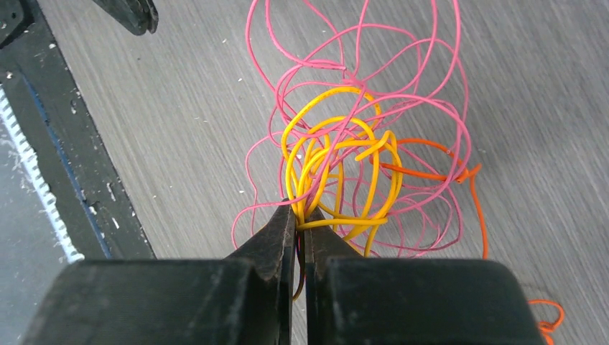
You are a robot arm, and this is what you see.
Q1. Check: the spot at pixel <210, 242> nearer than 10 cm to camera?
(A) No (B) Yes
A1. (A)

Q2. I need to know: is the spot at pixel <462, 39> nearer the camera than the spot at pixel <132, 106> is?
(A) No (B) Yes
A2. (B)

Q3. From where this photo was taken, how far away is the spot at pixel <437, 60>?
(A) 34.3 cm (B) 20.8 cm
A3. (B)

Q4. What's the straight distance from the spot at pixel <437, 60> over to the spot at pixel <132, 106>?
(A) 27.4 cm (B) 88.9 cm (C) 49.4 cm (D) 160.1 cm
A4. (A)

Q5. From where the camera stands, is the spot at pixel <187, 267> or the spot at pixel <77, 42> closer?
(A) the spot at pixel <77, 42> (B) the spot at pixel <187, 267>
A5. (B)

